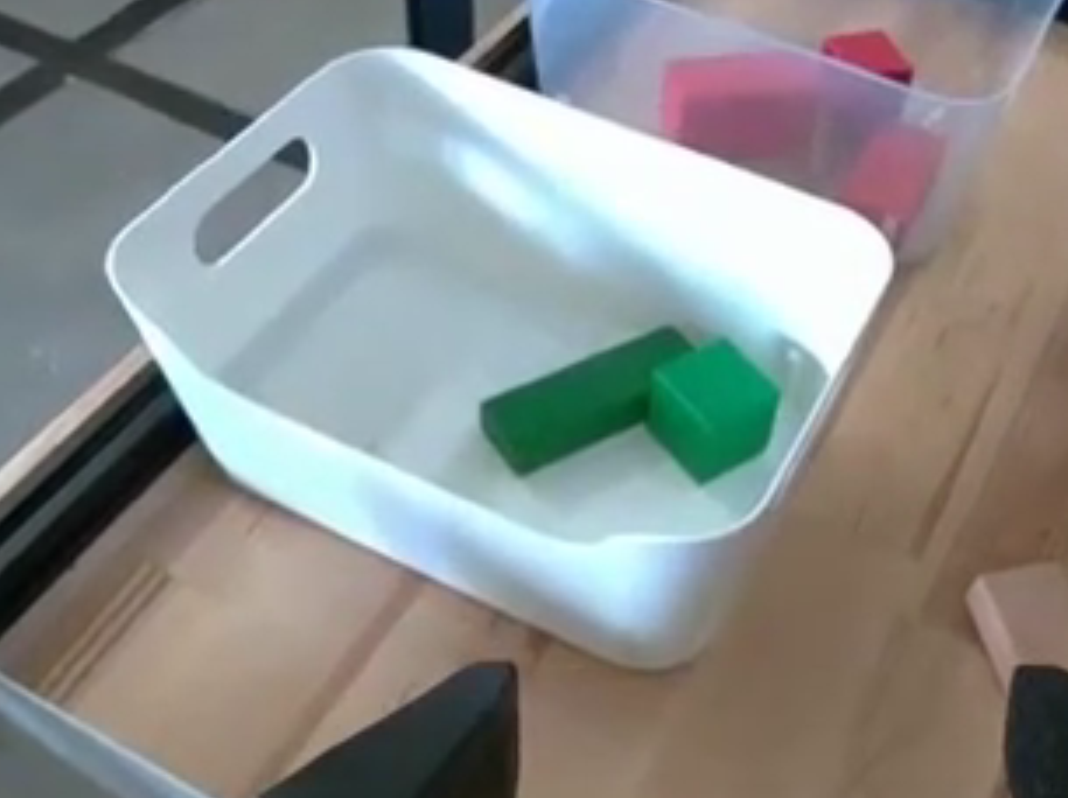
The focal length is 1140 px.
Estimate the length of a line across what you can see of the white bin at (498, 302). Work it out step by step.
Actual size ≈ 15.2 cm
Edges: (369, 546), (573, 109)
Apparent size = √((573 − 369)² + (546 − 109)²) = 482 px
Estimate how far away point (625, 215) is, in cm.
37.8
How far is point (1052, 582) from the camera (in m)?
0.351
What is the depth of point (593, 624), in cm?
32.1
